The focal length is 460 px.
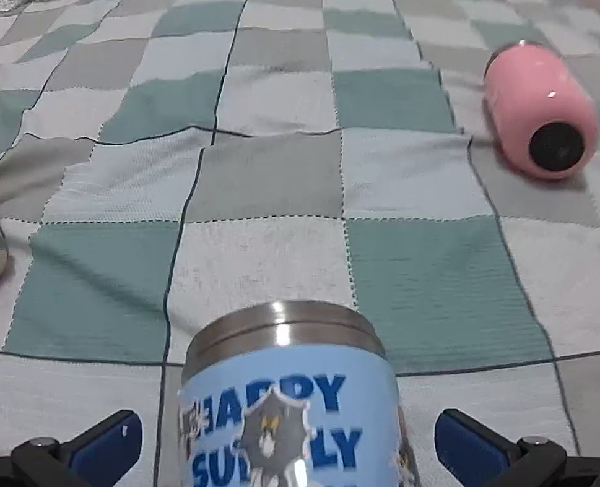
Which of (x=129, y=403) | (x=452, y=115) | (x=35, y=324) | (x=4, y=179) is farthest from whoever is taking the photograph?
(x=452, y=115)

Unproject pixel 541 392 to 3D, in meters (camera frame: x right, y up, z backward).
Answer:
(0.123, -0.071, -0.202)

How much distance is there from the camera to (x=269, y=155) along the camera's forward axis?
321 millimetres

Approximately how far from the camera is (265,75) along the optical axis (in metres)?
0.404

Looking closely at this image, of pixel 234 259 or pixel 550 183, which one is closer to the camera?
pixel 234 259

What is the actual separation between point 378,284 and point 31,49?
0.551 m

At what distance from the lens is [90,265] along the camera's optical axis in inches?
9.73

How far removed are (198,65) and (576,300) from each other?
14.86 inches

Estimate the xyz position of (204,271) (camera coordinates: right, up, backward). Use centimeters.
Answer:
(-5.2, -1.5, -25.0)

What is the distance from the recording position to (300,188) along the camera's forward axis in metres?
0.298

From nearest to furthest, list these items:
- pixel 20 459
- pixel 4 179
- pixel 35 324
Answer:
pixel 20 459, pixel 35 324, pixel 4 179

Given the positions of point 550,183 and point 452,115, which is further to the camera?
point 452,115

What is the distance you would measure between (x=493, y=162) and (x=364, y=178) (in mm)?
108

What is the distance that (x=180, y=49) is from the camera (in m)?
0.448

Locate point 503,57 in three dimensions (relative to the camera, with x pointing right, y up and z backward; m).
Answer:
(0.168, 0.160, -0.340)

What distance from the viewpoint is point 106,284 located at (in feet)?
0.784

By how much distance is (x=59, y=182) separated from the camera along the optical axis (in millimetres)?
301

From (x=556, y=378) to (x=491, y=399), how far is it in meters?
0.042

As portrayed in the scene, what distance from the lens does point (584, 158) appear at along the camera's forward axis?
0.300 m

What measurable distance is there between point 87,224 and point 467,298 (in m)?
0.232

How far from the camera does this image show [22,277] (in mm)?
248

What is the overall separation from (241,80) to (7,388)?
31.2cm

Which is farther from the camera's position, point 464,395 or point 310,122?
point 310,122
